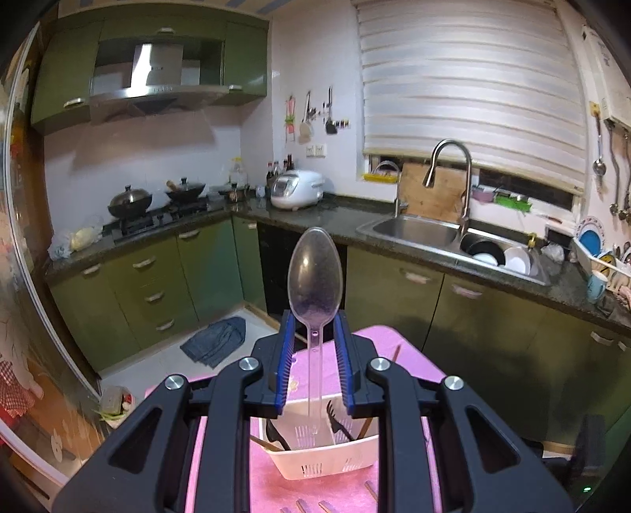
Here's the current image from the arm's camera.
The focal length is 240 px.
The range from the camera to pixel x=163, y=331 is 1.31 m.
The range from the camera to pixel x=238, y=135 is 1.94 m.
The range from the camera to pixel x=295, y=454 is 0.17 m.
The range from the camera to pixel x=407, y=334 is 0.90 m.
